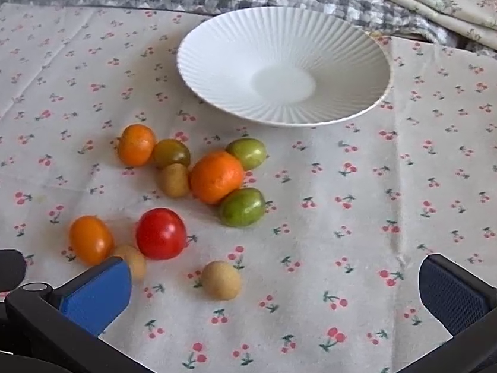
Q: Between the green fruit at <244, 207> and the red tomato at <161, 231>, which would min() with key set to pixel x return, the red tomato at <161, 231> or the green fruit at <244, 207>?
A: The red tomato.
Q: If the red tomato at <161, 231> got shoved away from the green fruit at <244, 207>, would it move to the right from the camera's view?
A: No.
